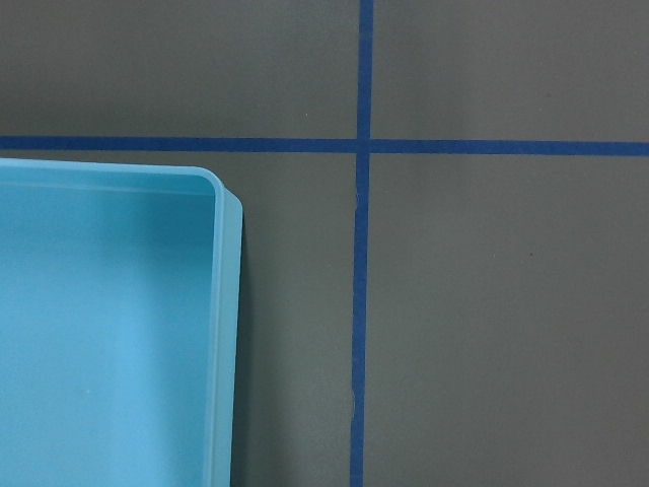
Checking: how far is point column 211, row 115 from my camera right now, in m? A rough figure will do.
Around 0.35 meters.

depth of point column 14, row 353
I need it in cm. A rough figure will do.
Around 36 centimeters.

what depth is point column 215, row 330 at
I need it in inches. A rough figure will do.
Around 10 inches.

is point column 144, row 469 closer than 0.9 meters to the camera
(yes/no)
Yes.

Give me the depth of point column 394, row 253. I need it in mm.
Around 356 millimeters.

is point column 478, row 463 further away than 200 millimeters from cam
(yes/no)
Yes.

